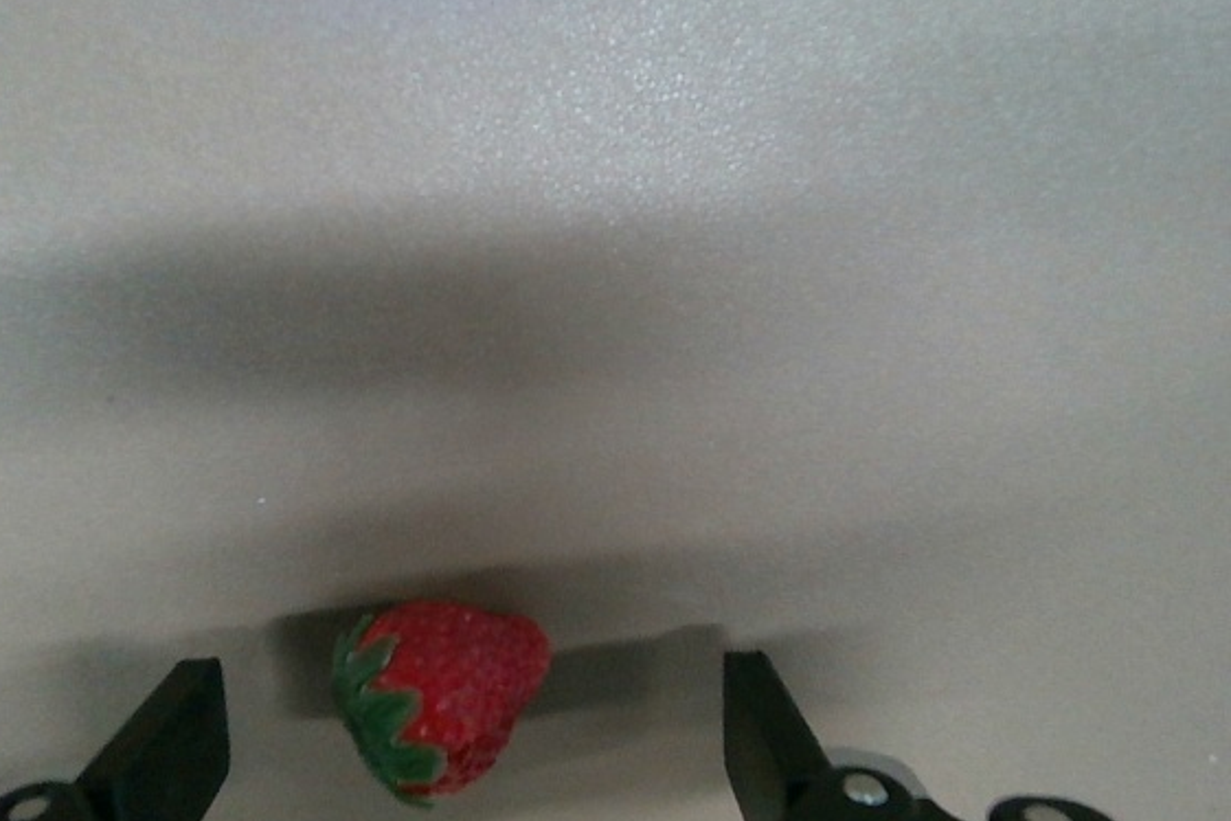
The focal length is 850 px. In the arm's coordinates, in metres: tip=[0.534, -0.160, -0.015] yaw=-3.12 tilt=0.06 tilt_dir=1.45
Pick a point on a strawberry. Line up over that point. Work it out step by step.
Strawberry: at (439, 694)
Spot straight below the gripper: (478, 683)
Offset right in the picture ~ -0.004 m
Offset up in the picture ~ 0.015 m
Picture right, in the arm's axes = (cos(yaw), sin(yaw)) = (cos(-3.12), sin(-3.12)) = (-1.000, -0.022)
Picture up, in the arm's axes = (-sin(yaw), cos(yaw)) = (0.022, -1.000)
Move = offset right * picture right + offset up * picture up = -0.004 * (-1.000, -0.022) + 0.015 * (0.022, -1.000) = (0.004, -0.015) m
Goal = tip + move = (0.534, -0.160) + (0.004, -0.015) = (0.538, -0.175) m
Distance to move = sqrt(0.004**2 + (-0.015)**2) = 0.016 m
Lined up already (within 0.02 m)? 0.016 < 0.02, so yes
